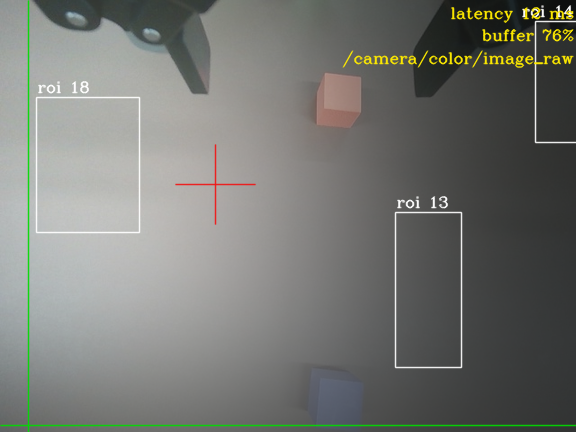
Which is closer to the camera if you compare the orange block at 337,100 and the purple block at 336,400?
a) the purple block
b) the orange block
a
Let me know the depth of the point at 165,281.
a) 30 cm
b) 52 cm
b
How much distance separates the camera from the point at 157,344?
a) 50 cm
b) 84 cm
a
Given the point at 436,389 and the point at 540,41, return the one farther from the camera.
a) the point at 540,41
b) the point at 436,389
a
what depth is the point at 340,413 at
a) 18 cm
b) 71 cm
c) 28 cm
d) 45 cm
d
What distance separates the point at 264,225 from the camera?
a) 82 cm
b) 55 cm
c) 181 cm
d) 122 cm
b
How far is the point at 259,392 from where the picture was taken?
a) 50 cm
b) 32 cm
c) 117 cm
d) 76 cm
a
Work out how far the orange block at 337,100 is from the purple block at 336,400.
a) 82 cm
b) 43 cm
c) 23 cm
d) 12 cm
b
